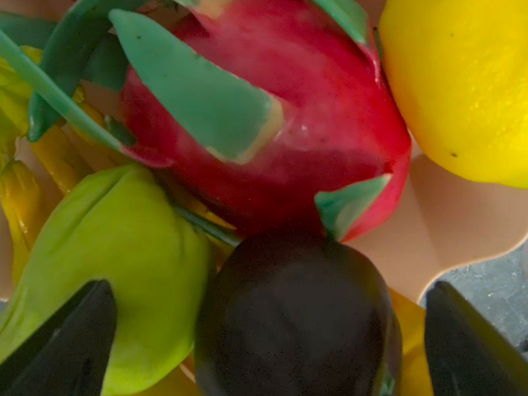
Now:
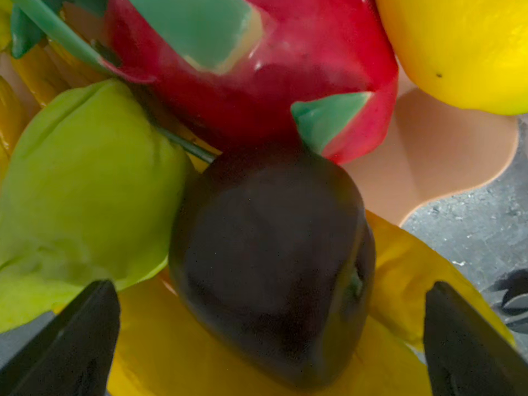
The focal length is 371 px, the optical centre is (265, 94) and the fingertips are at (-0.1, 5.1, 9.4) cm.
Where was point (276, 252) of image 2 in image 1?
[305, 351]
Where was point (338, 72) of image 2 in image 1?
[356, 153]
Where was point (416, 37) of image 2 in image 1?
[429, 118]
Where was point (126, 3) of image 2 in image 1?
[145, 90]
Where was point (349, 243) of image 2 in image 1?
[380, 342]
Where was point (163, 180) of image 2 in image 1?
[188, 271]
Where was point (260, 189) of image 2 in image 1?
[288, 287]
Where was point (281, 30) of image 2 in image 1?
[300, 116]
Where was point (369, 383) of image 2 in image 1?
out of view
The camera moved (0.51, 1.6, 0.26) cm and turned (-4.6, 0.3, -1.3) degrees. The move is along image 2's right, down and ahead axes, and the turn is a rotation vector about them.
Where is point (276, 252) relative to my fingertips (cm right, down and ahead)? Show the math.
Same point in image 1: (305, 351)
Lens distortion: small, but non-square pixels can throw off triangulation
Depth ≈ 9.4 cm
Right of the camera ≈ 0.3 cm
Down from the camera ≈ 3.7 cm
From the fingertips = (right, down, depth) − fingertips = (0.3, 3.7, 9.4) − (-0.1, 5.1, 9.4) = (0.4, -1.4, 0.0) cm
Would the fingertips close on that exact spot? maybe
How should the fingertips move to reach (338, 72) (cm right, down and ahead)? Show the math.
Same point in image 1: (356, 153)
Lens distortion: small, but non-square pixels can throw off triangulation
Depth ≈ 12.2 cm
Right of the camera = (x − centre x) × depth / focal length = (338 − 265) × 12.2 / 371 = 2.4 cm
Down from the camera = (y − centre y) × depth / focal length = (72 − 94) × 12.2 / 371 = -0.7 cm
From the fingertips = (right, down, depth) − fingertips = (2.4, -0.7, 12.2) − (-0.1, 5.1, 9.4) = (2.5, -5.8, 2.8) cm
Would the fingertips close on that exact spot? no
